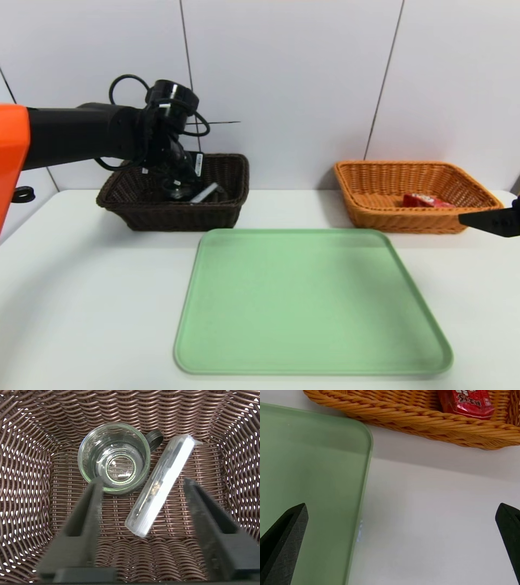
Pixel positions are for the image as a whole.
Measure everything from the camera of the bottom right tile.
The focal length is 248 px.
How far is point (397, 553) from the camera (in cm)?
30.7
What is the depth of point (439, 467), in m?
0.335
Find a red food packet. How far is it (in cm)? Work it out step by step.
Pixel: (468, 399)
Edges: (440, 401), (490, 401)
Size in pixels = 490 − 440 = 50 px
Real size ≈ 5.8 cm
Depth = focal length × real size ÷ size in pixels = 248 × 5.8 ÷ 50 = 28.8 cm
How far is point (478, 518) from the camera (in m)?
0.322
